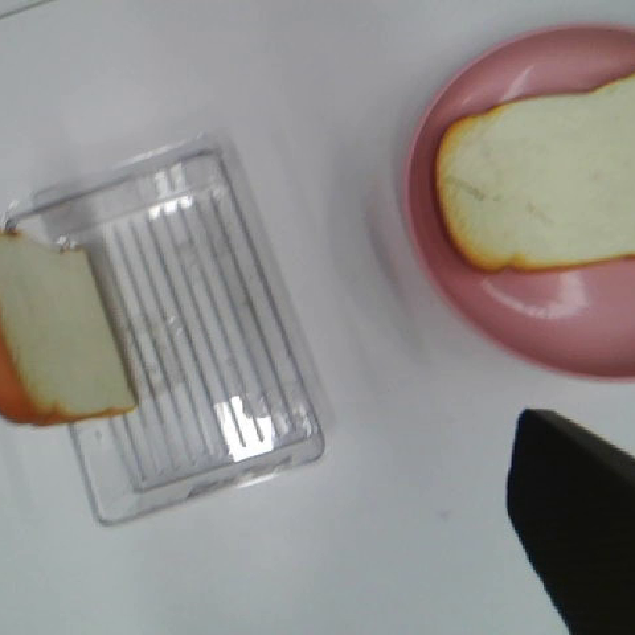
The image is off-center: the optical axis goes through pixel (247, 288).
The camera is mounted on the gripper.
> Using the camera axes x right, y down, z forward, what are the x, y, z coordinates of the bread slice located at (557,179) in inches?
(6.9, -2.4, 14.7)
